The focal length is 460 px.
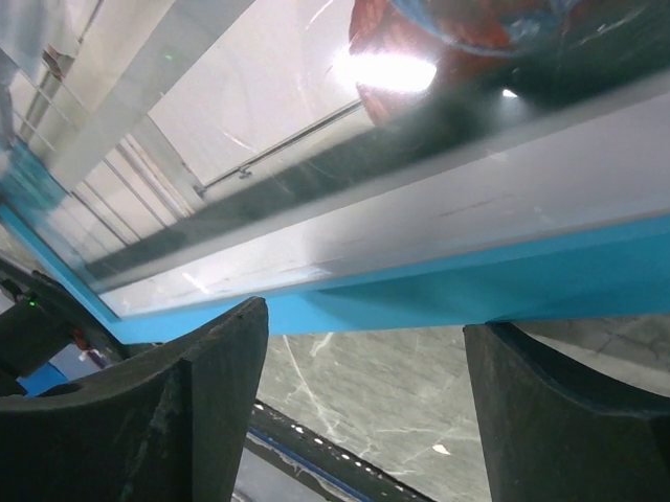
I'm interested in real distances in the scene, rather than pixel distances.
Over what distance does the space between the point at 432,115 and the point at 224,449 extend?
0.310 feet

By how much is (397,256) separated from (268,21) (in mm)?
76

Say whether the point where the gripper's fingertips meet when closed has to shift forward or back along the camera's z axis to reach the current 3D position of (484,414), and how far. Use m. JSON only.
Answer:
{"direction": "back", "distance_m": 0.035}

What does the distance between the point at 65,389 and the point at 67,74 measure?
0.518 ft

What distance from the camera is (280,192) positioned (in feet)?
0.526

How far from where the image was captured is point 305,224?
162mm

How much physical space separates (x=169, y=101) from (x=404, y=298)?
10.7cm

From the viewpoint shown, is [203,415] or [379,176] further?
[379,176]

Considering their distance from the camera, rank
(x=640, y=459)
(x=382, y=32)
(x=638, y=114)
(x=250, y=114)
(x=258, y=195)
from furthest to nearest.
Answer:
(x=258, y=195) > (x=250, y=114) > (x=382, y=32) > (x=638, y=114) > (x=640, y=459)

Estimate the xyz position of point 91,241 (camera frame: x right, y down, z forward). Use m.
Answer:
(-0.149, -0.006, 0.295)

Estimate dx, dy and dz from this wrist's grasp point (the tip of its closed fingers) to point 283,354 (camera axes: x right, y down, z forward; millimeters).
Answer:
(-39, 40, 111)

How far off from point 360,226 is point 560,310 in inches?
2.56

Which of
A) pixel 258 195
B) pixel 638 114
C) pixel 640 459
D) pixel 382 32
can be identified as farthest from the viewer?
pixel 258 195

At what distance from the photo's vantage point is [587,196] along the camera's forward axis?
97 mm

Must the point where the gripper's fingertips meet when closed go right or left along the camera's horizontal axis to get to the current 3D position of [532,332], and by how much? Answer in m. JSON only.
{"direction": "right", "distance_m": 0.052}

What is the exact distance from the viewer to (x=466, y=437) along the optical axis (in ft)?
0.670

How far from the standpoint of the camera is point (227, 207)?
18.5cm

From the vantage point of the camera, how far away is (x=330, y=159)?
137 mm

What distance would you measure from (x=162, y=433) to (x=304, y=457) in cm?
31.2

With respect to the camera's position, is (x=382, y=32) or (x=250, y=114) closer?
(x=382, y=32)

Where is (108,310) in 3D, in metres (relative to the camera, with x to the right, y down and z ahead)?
(-0.169, 0.044, 0.361)

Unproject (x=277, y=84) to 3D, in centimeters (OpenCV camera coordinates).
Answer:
(-1.6, -4.7, 13.0)

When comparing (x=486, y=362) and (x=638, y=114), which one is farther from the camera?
(x=486, y=362)

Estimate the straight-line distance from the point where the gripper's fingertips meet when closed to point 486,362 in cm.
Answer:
4.8

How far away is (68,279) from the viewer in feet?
1.157

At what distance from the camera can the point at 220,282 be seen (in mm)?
229

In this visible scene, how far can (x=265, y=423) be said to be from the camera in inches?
14.32
